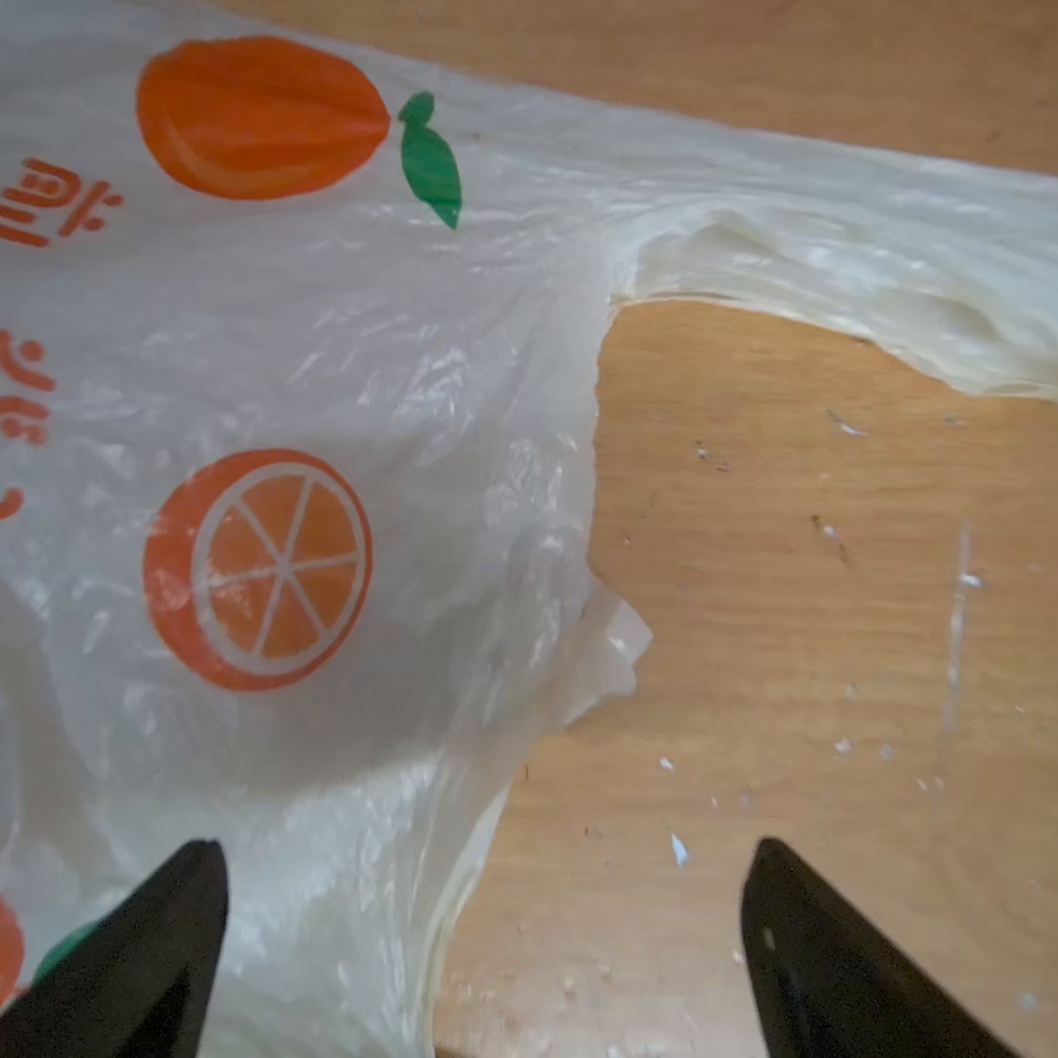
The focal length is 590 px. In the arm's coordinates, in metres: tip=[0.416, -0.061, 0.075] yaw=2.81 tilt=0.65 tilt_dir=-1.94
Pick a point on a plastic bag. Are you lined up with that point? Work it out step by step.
Plastic bag: pixel (107, 317)
Going straight down, the gripper lands at: (464, 790)
Gap right in the picture ≈ -0.077 m
Gap up in the picture ≈ 0.100 m
Picture right, in the arm's axes = (cos(yaw), sin(yaw)) = (cos(2.81), sin(2.81)) = (-0.946, 0.326)
Picture up, in the arm's axes = (-sin(yaw), cos(yaw)) = (-0.326, -0.946)
Move = gap right × picture right + gap up × picture up = -0.077 × (-0.946, 0.326) + 0.100 × (-0.326, -0.946) = (0.040, -0.120) m
New position = tip + move = (0.416, -0.061) + (0.040, -0.120) = (0.456, -0.181) m
Length of the move = √(0.040² + (-0.120)²) = 0.126 m
Lined up (within 0.02 m)? 0.126 ≥ 0.02, so no
